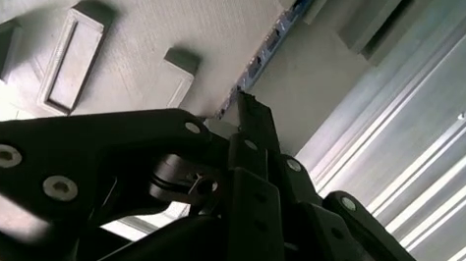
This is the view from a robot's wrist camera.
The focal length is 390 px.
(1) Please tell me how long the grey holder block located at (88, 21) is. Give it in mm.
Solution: 59
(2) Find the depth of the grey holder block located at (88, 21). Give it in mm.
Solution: 176
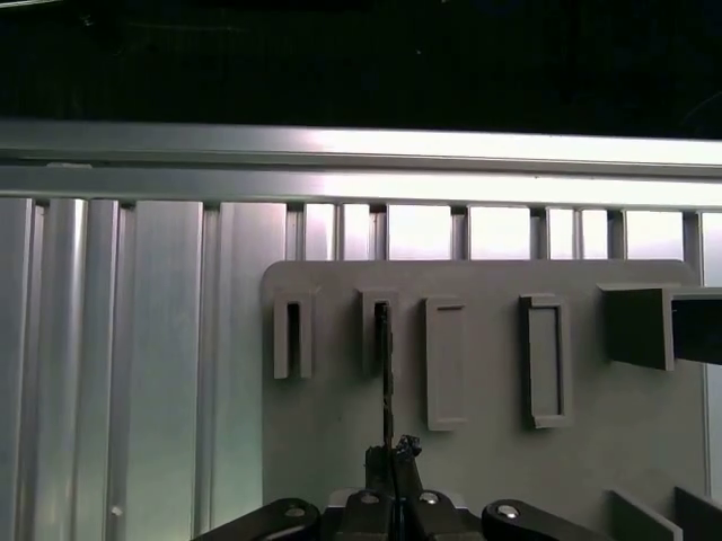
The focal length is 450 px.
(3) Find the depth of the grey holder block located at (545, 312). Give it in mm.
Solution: 202
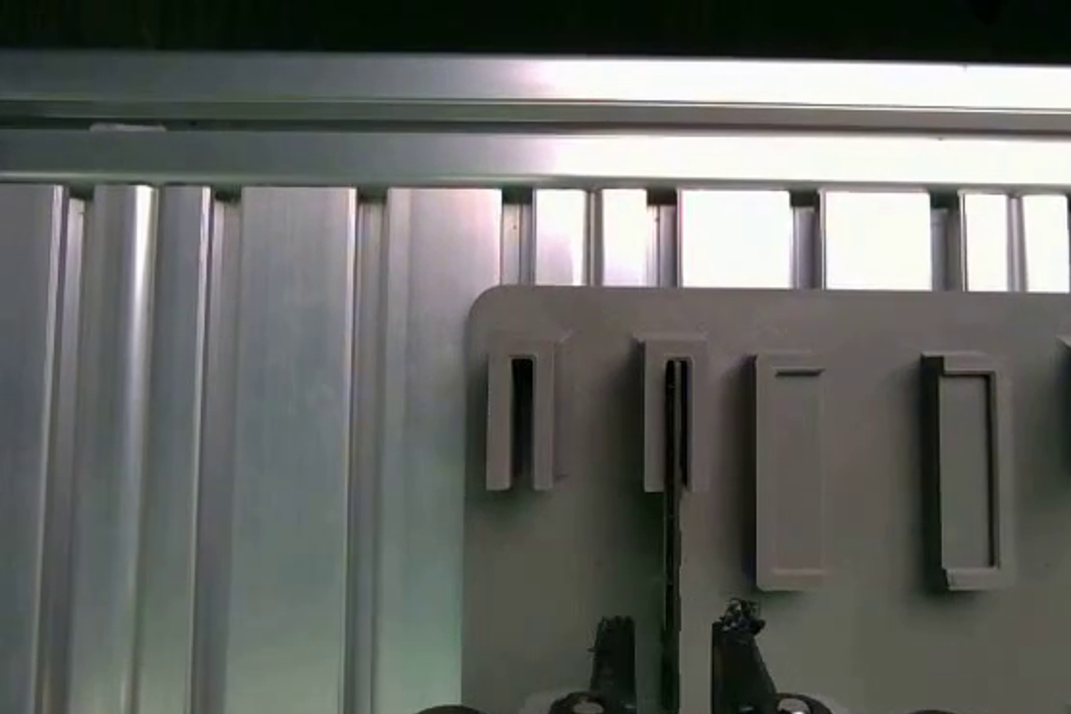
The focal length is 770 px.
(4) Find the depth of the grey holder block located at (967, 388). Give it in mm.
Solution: 194
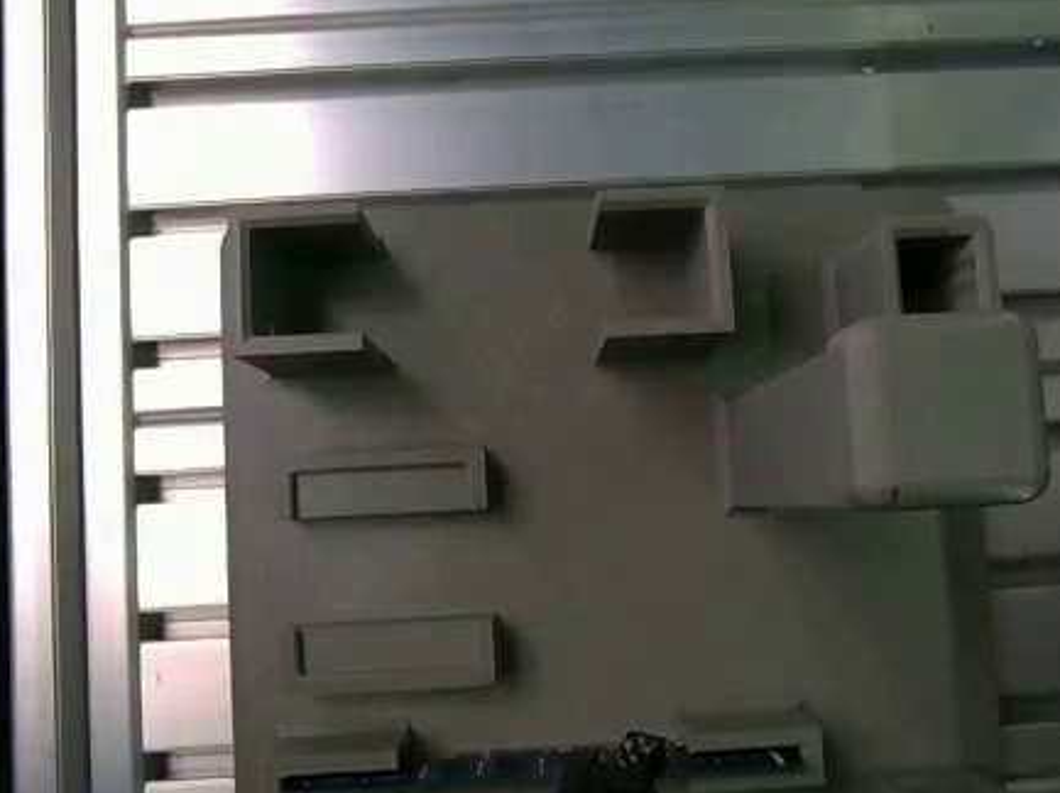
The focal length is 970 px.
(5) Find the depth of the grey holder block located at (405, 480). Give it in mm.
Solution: 267
